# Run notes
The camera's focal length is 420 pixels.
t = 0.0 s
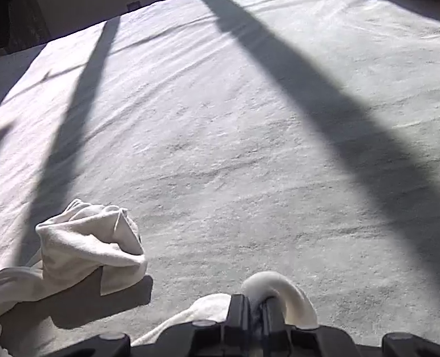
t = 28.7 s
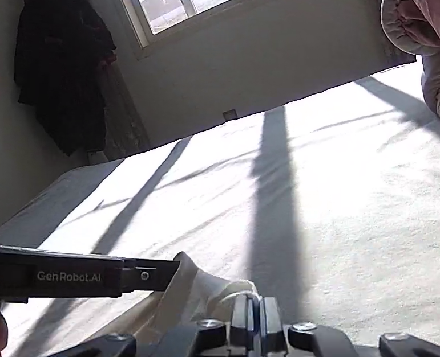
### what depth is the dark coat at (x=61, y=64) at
The dark coat at (x=61, y=64) sits 92.0 inches from the camera.

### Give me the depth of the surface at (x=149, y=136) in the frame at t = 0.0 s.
The range from the camera to the surface at (x=149, y=136) in the frame at t = 0.0 s is 20.8 inches.

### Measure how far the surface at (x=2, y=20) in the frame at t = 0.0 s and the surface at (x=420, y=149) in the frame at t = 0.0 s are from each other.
The actual distance between the surface at (x=2, y=20) in the frame at t = 0.0 s and the surface at (x=420, y=149) in the frame at t = 0.0 s is close to 96.1 inches.

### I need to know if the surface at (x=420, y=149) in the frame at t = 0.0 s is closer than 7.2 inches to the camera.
Nope.

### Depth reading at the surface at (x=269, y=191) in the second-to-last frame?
The distance from the camera to the surface at (x=269, y=191) in the second-to-last frame is 14.6 inches.

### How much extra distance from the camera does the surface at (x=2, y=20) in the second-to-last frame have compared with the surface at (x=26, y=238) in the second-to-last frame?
The range offset of the surface at (x=2, y=20) in the second-to-last frame beyond the surface at (x=26, y=238) in the second-to-last frame is 65.9 inches.

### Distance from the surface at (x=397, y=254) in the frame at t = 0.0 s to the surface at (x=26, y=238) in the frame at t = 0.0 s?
The estimated distance from the surface at (x=397, y=254) in the frame at t = 0.0 s to the surface at (x=26, y=238) in the frame at t = 0.0 s is 14.7 inches.

